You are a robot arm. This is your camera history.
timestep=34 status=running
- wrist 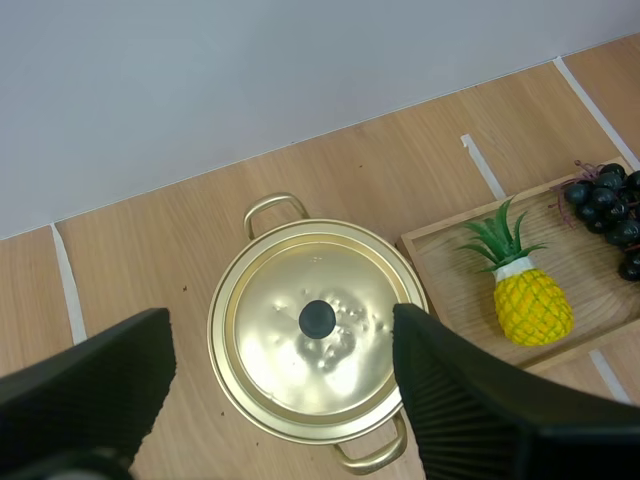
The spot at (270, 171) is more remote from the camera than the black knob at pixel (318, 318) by 6 in.
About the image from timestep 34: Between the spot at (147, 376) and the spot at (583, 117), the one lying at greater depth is the spot at (583, 117).
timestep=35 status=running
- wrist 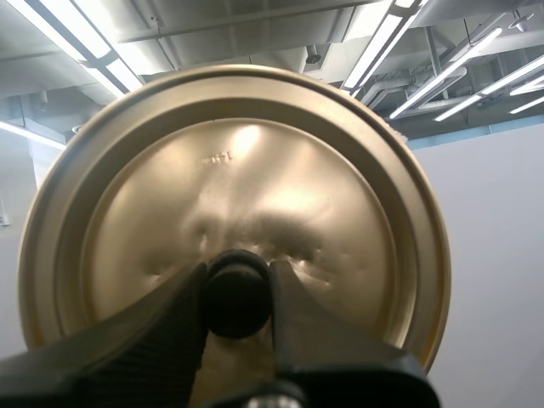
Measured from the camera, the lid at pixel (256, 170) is 6 in away.
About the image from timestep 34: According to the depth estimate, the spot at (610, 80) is 19 in from the camera.
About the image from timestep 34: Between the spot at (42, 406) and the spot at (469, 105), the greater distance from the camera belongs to the spot at (469, 105).
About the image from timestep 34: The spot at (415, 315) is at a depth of 4 in.
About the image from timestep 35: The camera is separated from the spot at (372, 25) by 93 in.
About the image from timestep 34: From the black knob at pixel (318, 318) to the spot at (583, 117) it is 16 in.
